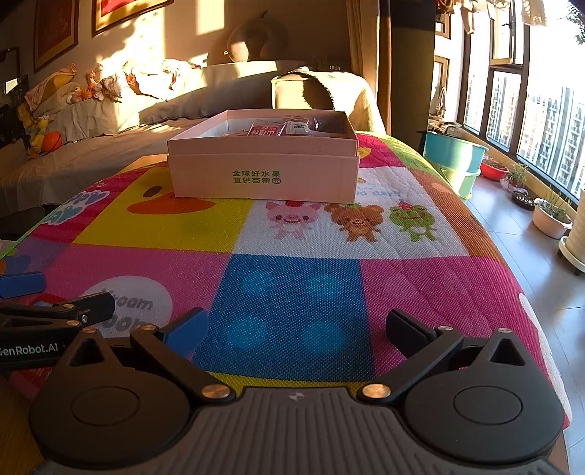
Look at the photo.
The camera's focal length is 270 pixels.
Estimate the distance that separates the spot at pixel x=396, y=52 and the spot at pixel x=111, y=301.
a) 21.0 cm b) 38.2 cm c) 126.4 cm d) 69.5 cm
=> c
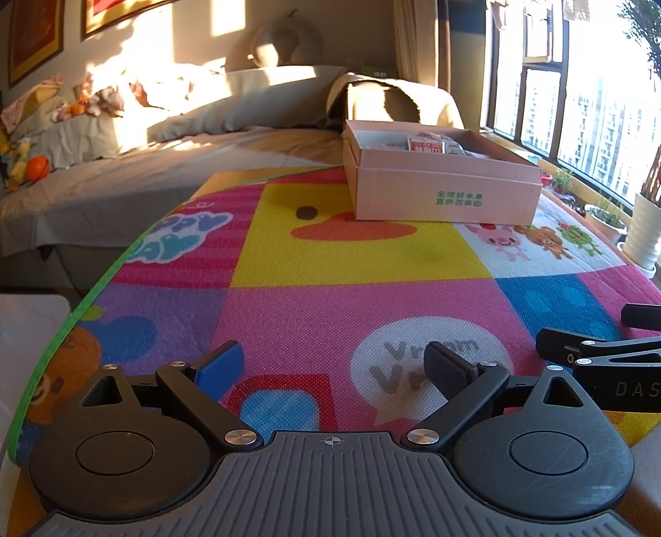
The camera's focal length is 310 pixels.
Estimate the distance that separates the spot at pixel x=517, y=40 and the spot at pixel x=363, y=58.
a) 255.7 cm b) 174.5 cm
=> a
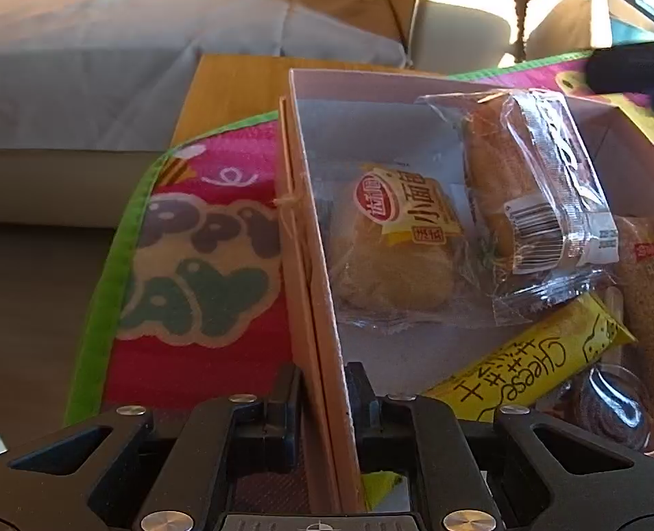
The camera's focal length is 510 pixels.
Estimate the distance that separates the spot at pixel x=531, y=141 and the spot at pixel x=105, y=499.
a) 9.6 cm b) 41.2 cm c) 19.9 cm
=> c
